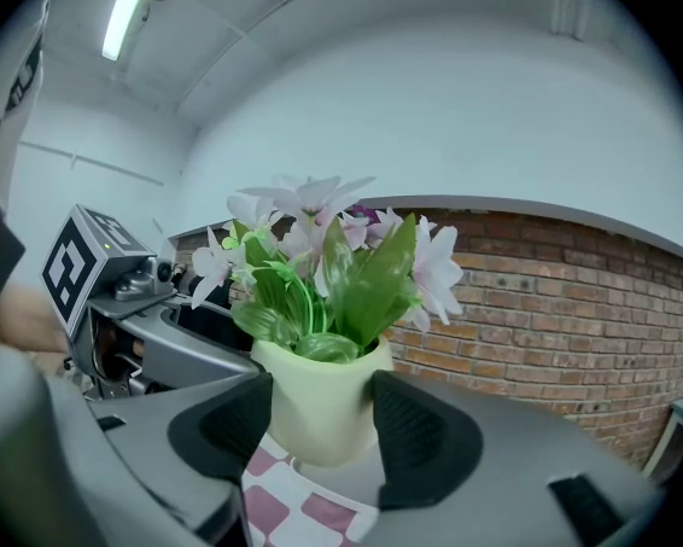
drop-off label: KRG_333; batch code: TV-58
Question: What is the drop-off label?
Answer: KRG_333

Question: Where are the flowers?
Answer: The flowers are in the pale pot between the gripper's black pads.

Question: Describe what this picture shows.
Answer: A gripper with black pads holds a pale pot of pinkish-white flowers with green leaves, in a room with a white wall and a brick section.

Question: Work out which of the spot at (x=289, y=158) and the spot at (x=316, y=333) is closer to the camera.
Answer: the spot at (x=316, y=333)

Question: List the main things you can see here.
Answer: Flowers, pot, gripper, black-and-white marker cube, checkered cloth, brick wall, ceiling light

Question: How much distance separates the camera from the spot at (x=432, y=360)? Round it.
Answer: ~56 centimeters

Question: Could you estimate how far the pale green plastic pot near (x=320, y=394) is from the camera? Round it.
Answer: ~8 centimeters

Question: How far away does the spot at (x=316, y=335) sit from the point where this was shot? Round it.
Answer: ~9 centimeters

